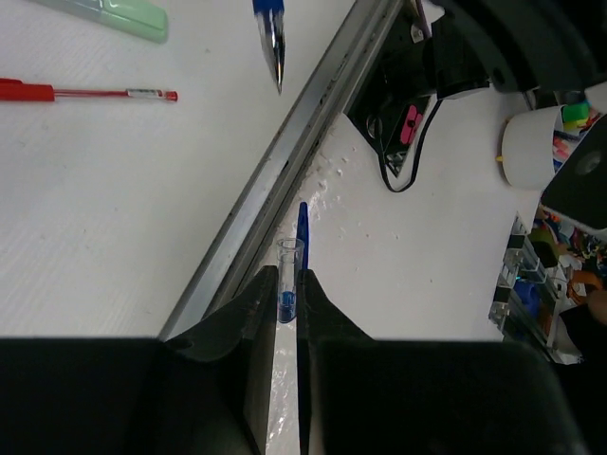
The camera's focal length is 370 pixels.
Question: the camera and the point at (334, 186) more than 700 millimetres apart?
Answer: nope

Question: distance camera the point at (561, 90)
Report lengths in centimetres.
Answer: 11.2 centimetres

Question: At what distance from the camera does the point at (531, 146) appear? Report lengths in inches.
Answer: 24.8 inches

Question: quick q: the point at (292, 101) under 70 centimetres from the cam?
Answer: yep

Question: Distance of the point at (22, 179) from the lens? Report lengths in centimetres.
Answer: 23.1 centimetres

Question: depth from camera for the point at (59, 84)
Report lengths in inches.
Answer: 9.5 inches

